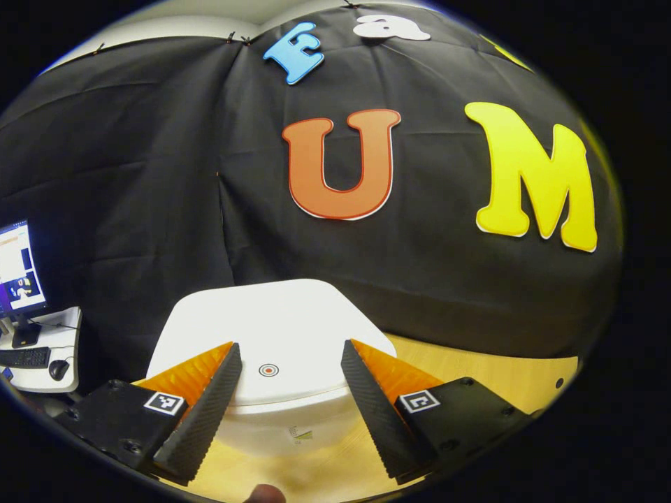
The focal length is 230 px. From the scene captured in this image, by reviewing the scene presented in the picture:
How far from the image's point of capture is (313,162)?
501mm

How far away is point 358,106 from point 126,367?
4.515 feet

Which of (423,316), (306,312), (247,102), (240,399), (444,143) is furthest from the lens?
(247,102)

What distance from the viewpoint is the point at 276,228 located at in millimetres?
592

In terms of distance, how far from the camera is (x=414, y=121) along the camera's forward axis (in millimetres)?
366

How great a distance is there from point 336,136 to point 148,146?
58.9 centimetres

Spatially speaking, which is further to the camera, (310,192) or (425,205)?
(310,192)

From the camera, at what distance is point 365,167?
445 mm

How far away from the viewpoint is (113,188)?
1.334ft

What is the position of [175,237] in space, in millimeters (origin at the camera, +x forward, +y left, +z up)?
(601, 524, 59)

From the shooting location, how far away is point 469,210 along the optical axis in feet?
1.160

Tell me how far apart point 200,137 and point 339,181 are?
52.3cm

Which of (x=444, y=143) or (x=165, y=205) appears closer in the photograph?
(x=444, y=143)

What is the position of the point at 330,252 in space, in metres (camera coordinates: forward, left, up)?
(0.526, 0.010, -0.003)

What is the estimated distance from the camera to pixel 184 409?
0.052 m

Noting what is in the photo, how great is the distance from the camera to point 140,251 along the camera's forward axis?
52.7cm

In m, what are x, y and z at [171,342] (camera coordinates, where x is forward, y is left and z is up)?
(0.148, 0.146, -0.097)

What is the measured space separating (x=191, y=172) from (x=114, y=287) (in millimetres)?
547

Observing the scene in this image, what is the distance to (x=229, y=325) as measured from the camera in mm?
189

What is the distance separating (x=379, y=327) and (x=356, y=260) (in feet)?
0.699

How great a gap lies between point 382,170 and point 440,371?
503 mm

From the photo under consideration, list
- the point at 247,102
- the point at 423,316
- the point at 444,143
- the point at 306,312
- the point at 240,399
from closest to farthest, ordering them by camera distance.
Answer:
1. the point at 240,399
2. the point at 306,312
3. the point at 444,143
4. the point at 423,316
5. the point at 247,102

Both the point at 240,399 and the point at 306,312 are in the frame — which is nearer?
the point at 240,399
